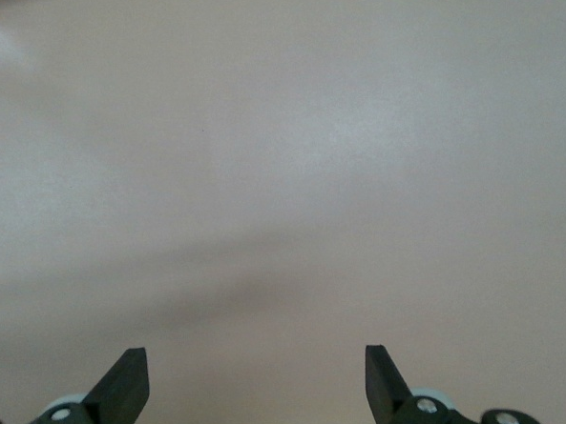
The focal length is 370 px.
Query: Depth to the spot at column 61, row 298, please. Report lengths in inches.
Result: Measured from the camera, the spot at column 61, row 298 is 25.6in away.
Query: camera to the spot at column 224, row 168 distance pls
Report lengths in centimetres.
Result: Along the camera's viewing axis, the spot at column 224, row 168 is 62.0cm out.
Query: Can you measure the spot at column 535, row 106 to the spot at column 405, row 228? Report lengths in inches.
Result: A string stretched from the spot at column 535, row 106 to the spot at column 405, row 228 would measure 11.1in.
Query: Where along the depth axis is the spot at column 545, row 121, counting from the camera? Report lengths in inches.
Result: The estimated depth of the spot at column 545, row 121 from the camera is 23.2in.
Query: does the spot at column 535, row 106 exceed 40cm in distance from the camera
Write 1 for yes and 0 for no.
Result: 1
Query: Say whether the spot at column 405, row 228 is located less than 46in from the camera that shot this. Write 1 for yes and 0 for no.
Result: 1
